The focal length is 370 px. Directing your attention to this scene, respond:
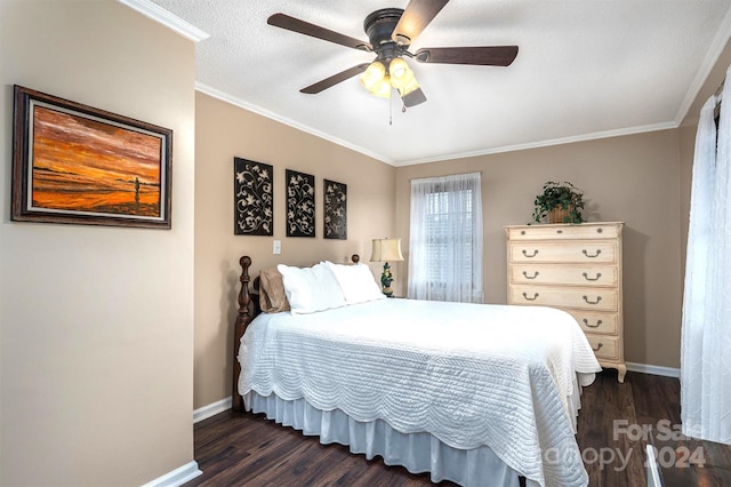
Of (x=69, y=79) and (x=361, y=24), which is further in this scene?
(x=361, y=24)

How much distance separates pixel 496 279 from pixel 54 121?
423 cm

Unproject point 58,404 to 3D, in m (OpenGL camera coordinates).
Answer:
(-1.25, -0.66, -1.52)

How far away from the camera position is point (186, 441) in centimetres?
200

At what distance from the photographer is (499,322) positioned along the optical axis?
244 cm

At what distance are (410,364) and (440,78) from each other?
6.44 feet

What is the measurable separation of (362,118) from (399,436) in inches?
105

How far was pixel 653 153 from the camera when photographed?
3744mm

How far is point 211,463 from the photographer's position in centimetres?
213

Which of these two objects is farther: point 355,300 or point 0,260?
point 355,300

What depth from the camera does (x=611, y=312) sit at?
3494 mm

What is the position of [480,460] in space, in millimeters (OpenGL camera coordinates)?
(560, -1057, -1823)

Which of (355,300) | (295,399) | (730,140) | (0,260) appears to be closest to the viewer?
(0,260)

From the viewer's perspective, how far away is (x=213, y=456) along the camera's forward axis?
2203 mm

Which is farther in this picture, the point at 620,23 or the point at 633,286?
the point at 633,286

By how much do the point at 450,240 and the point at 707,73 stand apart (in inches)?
110

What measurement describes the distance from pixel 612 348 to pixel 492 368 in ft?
7.98

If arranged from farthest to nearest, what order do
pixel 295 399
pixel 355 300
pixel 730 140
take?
pixel 355 300, pixel 295 399, pixel 730 140

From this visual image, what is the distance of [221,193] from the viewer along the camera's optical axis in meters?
2.94

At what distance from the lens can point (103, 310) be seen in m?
1.68

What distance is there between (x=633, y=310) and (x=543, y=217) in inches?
50.5

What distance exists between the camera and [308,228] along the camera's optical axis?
12.3ft

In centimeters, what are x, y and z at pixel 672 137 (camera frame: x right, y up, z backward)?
(300, 103, -366)
